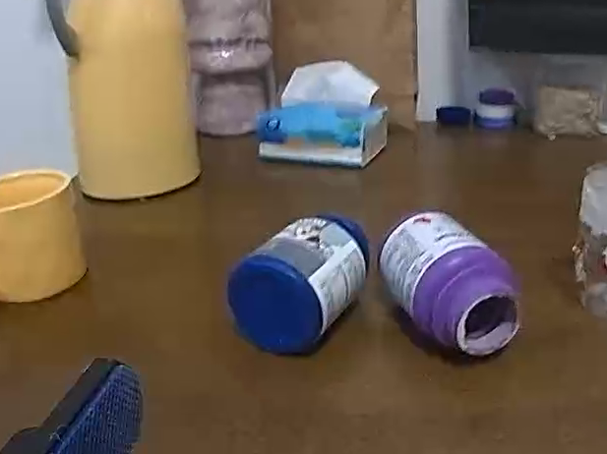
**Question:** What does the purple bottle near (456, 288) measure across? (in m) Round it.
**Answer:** 0.06 meters

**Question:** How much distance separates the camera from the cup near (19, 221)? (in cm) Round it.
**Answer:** 37 centimeters

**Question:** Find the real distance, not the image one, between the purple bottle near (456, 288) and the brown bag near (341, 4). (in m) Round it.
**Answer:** 0.60 meters

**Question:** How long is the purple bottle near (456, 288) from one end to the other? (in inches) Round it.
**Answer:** 4 inches

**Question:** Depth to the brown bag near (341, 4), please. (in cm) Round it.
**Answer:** 83 centimeters

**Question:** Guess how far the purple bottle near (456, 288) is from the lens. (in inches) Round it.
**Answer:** 13 inches

